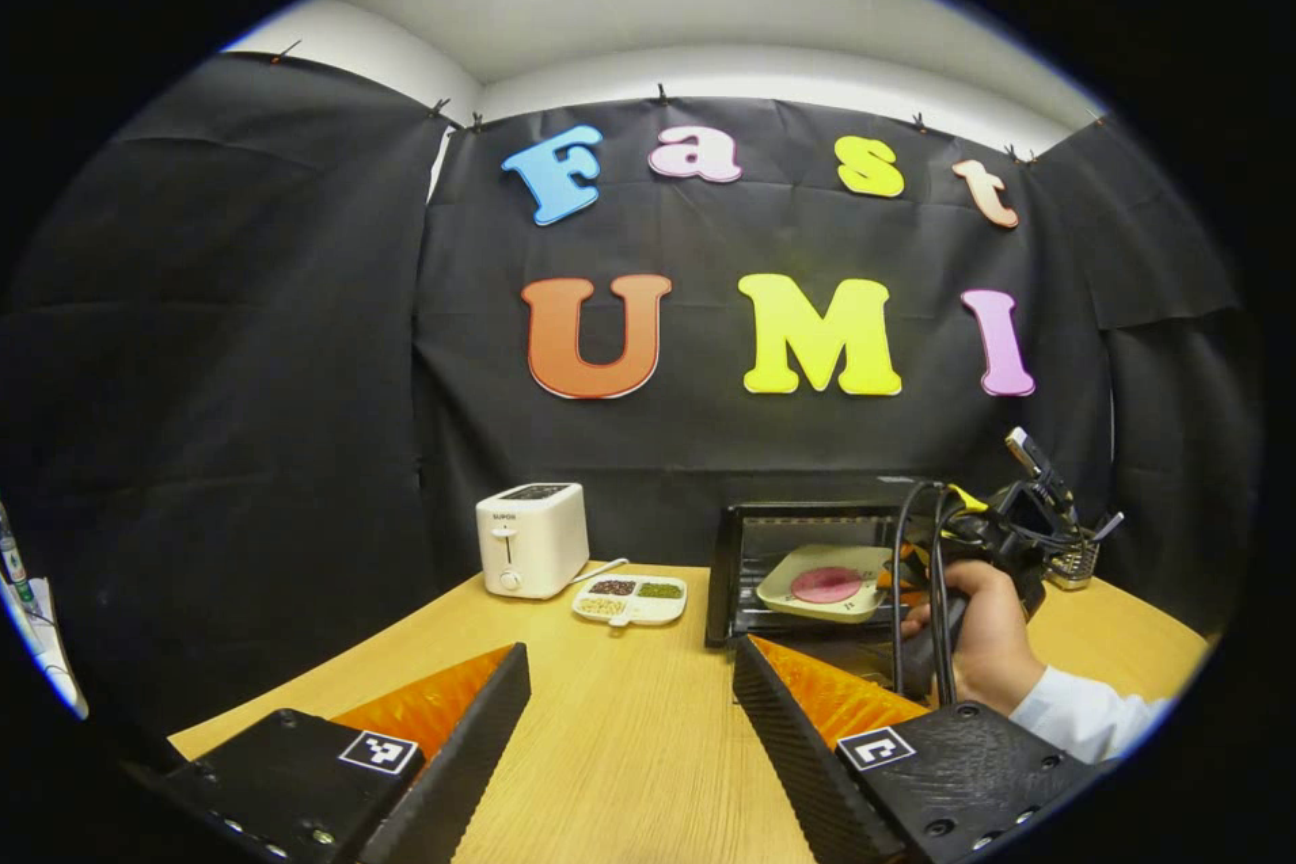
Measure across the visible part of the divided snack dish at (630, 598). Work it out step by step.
True size ≈ 14.9 cm
Edges: (574, 601), (687, 601)
Size in pixels = 687 - 574 = 113 px
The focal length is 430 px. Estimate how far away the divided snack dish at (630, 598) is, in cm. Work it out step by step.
Depth = focal length · true size / size in pixels = 430 · 14.9 / 113 = 56.7 cm
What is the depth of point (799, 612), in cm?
40.8
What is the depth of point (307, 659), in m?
0.560
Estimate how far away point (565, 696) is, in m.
0.352
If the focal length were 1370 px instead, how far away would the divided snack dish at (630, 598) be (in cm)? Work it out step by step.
Depth = focal length · true size / size in pixels = 1370 · 14.9 / 113 = 180.6 cm
